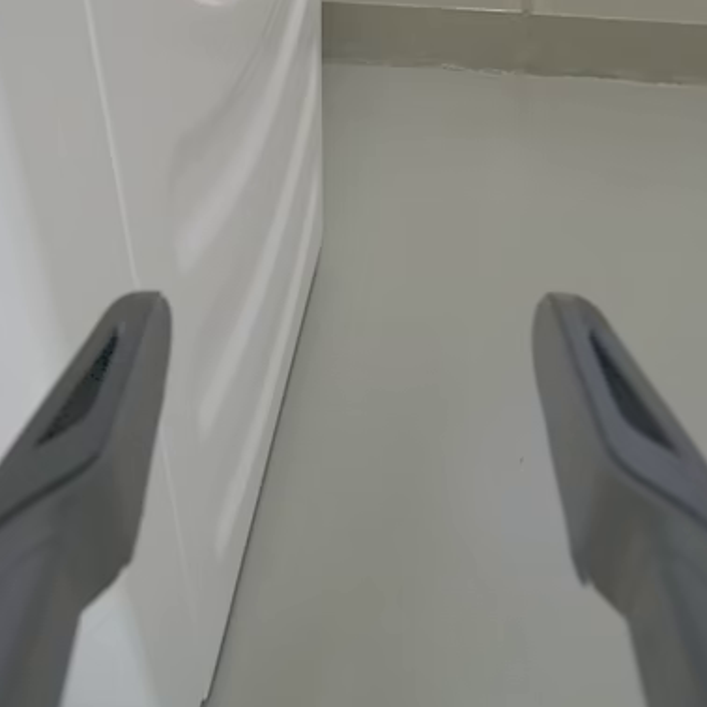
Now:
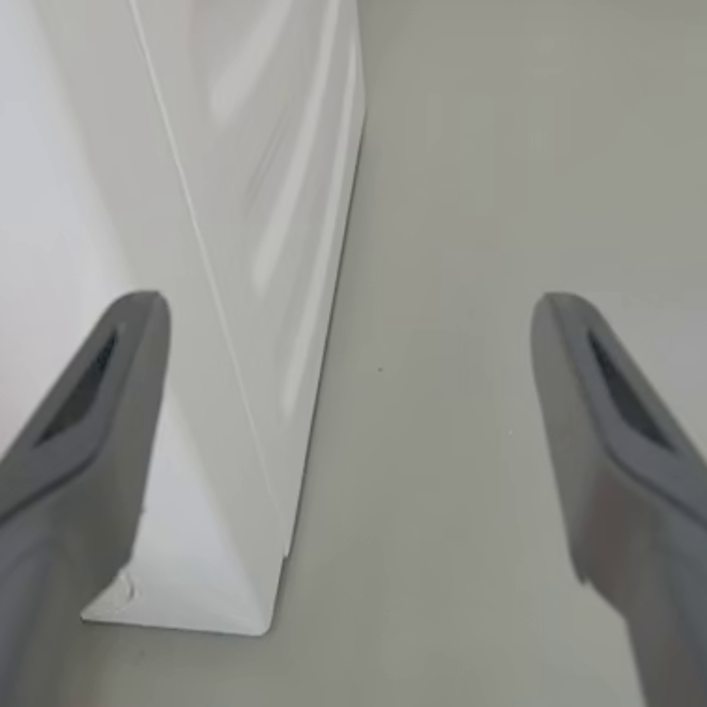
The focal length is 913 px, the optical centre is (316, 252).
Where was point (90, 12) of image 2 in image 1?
[74, 178]
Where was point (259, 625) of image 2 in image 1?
out of view
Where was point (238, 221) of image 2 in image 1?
[190, 362]
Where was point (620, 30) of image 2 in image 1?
[569, 185]
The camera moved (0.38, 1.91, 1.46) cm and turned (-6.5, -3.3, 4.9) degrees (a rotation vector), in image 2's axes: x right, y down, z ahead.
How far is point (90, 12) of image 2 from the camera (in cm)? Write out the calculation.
Match in image 1: (74, 178)
Lens distortion: small
With the camera's turn undone = (74, 178) rotated by (6.5, 3.3, -4.9) degrees = (117, 93)
Shift in y = 93 - 12 = 81 px
Pixels from centre = 93 - 252 = -159 px
Depth = (focal length * move down - pixels from centre * move ahead) / shift = (913 * 1.91 - (-159) * 1.46) / 81 = (1743.83 - (-232.14)) / 81 = 1975.97 / 81 = 24.4 cm
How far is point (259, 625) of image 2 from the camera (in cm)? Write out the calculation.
Match in image 1: out of view, so can't triangulate
Depth: about 46.2 cm
